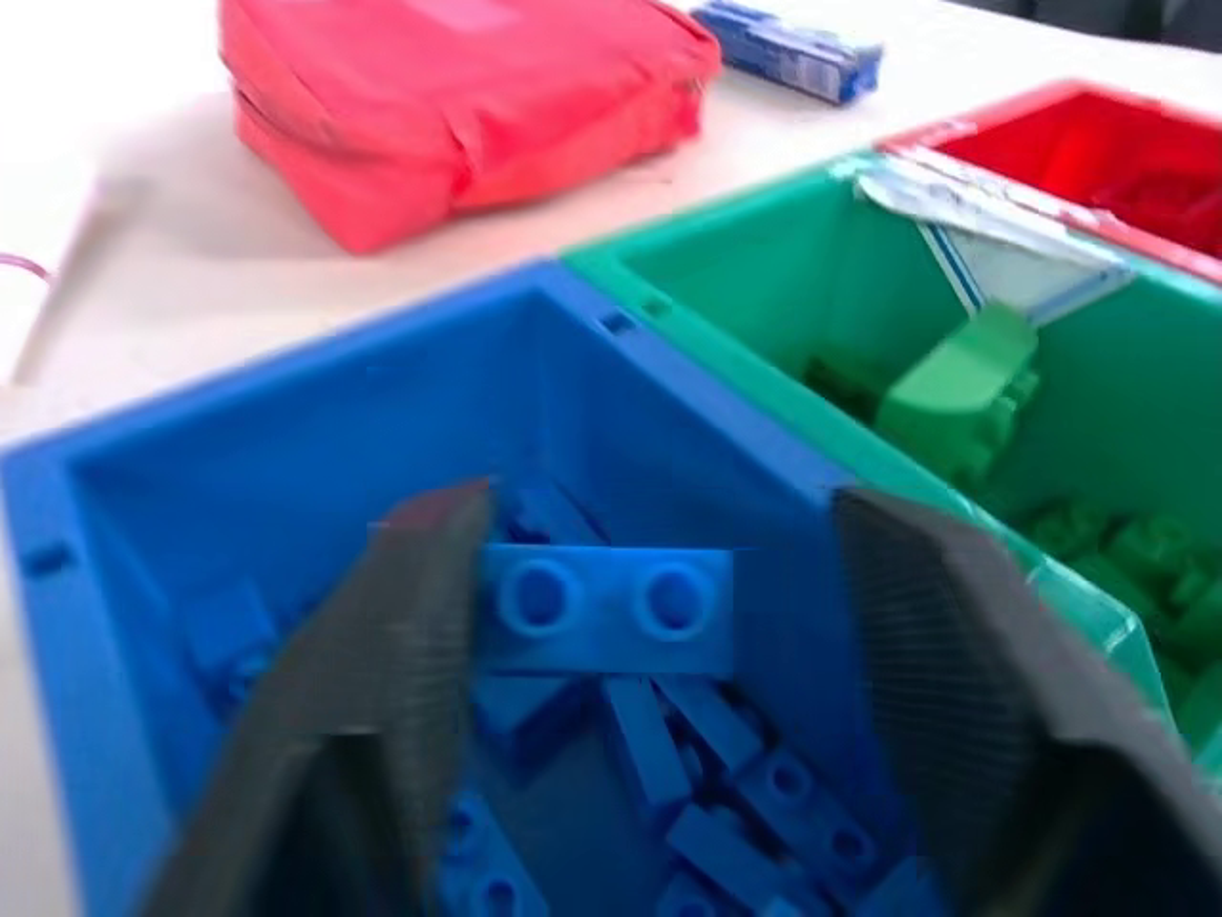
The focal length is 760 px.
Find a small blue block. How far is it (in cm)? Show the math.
Position in the image: (602, 608)
Edges: (482, 609), (734, 613)
Size in the image = √((734 − 482)² + (613 − 609)²) = 252 px
True size ≈ 3.3 cm
Depth = focal length × true size ÷ size in the image = 760 × 3.3 ÷ 252 = 10.0 cm
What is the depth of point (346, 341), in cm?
15.9
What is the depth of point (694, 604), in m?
0.099
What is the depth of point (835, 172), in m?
0.228
